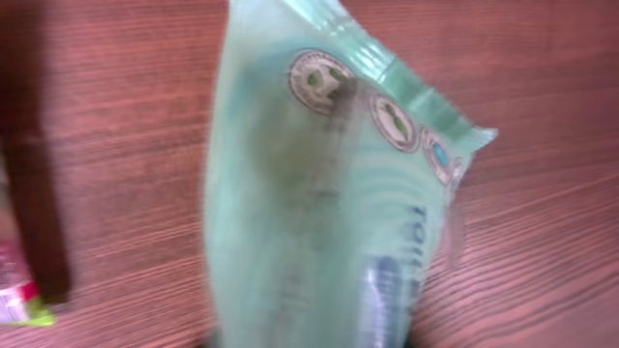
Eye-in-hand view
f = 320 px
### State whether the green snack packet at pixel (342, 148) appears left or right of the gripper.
right

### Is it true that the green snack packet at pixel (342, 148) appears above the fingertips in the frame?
yes

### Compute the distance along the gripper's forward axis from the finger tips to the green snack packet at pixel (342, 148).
0.114 m

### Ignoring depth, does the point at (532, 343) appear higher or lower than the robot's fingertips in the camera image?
lower

